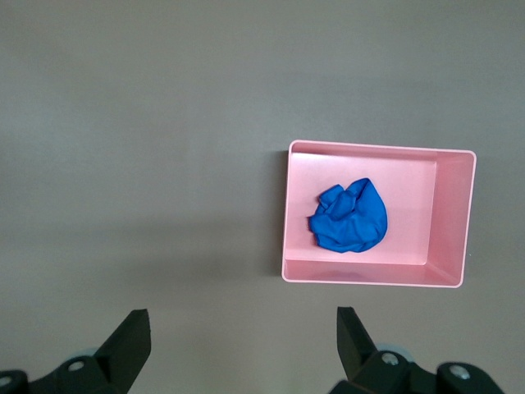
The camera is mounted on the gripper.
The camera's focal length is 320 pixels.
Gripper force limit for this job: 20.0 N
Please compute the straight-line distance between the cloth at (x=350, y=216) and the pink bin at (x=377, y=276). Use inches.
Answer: ~5 in
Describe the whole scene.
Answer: A pink rectangular bin holding a crumpled blue cloth sits on a plain grey surface. Two black gripper fingers reach in from the bottom edge of the photo.
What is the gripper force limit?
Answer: 20.0 N
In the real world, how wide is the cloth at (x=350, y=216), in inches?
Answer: ~6 in
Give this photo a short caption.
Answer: A crumpled item sits in a shallow container below a robot gripper.
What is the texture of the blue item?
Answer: It looks wrinkled and bunched up, with soft folds.
